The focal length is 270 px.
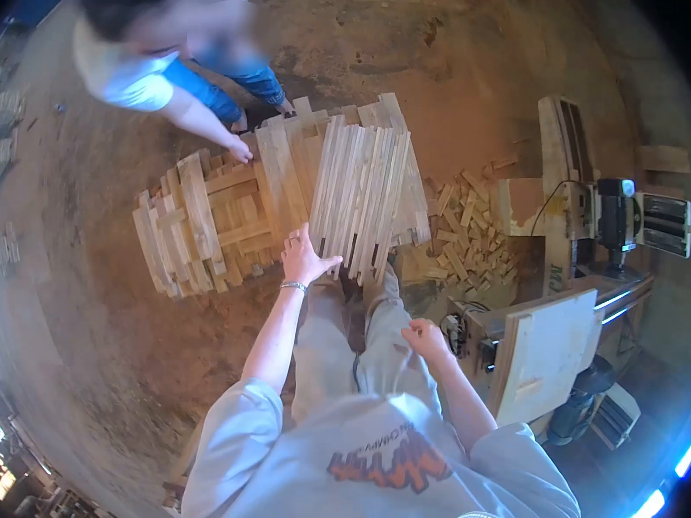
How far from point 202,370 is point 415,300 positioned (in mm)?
1289

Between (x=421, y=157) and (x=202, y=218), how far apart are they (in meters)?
1.029

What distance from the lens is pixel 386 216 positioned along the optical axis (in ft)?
2.431

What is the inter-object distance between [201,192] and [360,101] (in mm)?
834

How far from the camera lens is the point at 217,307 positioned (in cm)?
126.4

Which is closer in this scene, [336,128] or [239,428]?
[239,428]

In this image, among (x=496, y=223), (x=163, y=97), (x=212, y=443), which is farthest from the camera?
(x=496, y=223)

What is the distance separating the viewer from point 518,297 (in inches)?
54.50

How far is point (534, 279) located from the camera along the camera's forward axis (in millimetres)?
1513

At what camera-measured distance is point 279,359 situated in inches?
16.14

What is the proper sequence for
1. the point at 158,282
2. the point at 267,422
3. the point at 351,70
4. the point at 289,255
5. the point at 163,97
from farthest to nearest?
1. the point at 351,70
2. the point at 158,282
3. the point at 289,255
4. the point at 163,97
5. the point at 267,422

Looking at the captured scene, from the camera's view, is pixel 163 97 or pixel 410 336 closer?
pixel 163 97

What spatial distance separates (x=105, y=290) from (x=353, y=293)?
5.158 feet

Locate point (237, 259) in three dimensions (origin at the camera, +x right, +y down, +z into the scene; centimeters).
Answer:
(-39.1, -0.1, 91.2)

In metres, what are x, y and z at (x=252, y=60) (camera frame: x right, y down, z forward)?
(-0.300, -0.686, 0.680)

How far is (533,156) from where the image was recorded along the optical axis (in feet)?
3.756

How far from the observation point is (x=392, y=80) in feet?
3.572

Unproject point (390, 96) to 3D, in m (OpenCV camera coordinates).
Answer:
(0.148, -0.508, 0.710)

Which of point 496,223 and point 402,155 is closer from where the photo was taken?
point 402,155

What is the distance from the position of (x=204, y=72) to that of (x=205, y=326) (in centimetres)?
121.2

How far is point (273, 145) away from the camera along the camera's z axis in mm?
714

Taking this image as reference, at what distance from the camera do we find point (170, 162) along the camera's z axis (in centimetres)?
108.6

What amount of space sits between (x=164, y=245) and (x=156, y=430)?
1.694 meters
